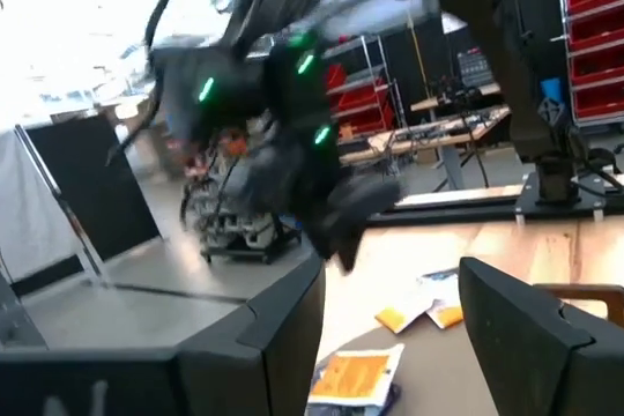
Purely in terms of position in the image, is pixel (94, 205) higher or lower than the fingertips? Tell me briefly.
Pixel (94, 205) is higher in the image.
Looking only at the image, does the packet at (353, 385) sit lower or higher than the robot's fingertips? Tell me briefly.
The packet at (353, 385) is lower in the image.
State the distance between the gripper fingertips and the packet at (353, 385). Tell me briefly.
approx 26.5 centimetres
